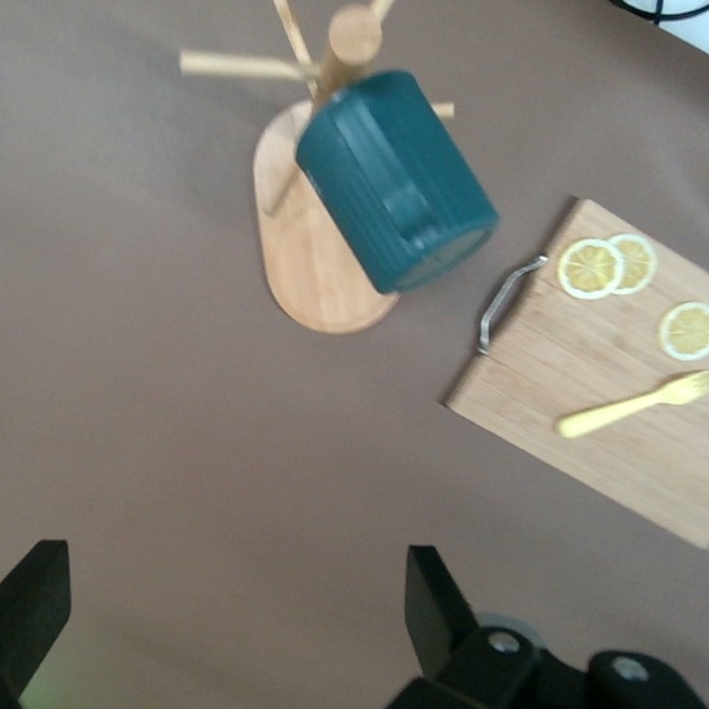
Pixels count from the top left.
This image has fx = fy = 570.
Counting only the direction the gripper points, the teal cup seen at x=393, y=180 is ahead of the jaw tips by 12.9 cm.
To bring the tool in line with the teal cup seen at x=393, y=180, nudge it right.
